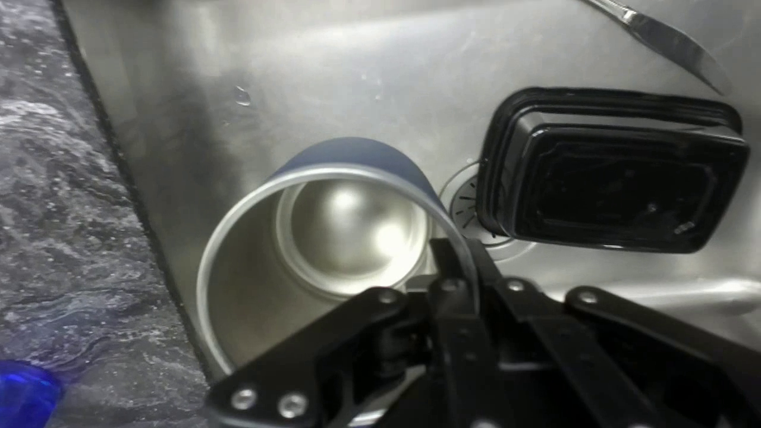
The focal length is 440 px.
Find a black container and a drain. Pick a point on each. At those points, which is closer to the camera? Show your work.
Black container: at (615, 178), depth ≈ 35.3 cm
Drain: at (463, 207), depth ≈ 43.1 cm
Comparison: 35.3 < 43.1
Closer to the camera: black container
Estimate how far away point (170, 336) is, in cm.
35.3
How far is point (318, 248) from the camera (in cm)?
22.6
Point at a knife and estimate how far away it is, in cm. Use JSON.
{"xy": [672, 47], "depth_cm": 35.6}
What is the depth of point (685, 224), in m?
0.369
